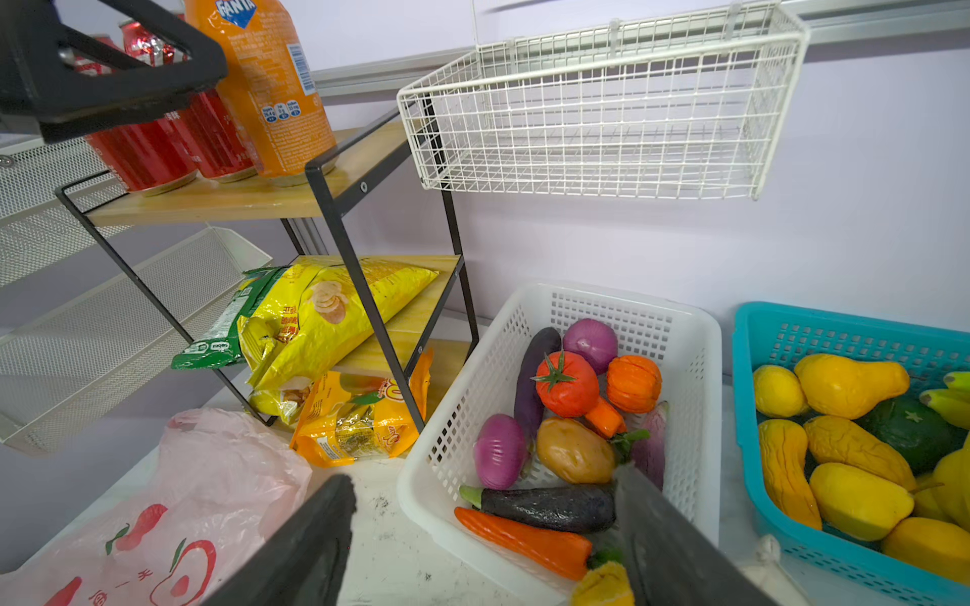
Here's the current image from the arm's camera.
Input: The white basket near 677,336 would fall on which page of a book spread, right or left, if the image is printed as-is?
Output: Right.
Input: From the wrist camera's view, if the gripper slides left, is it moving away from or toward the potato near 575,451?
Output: Away from.
